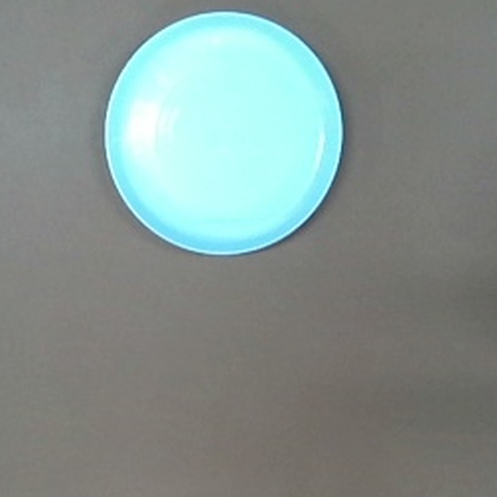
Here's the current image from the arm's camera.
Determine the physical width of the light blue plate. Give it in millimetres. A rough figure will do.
~185 mm
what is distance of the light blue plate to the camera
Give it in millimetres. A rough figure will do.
~603 mm
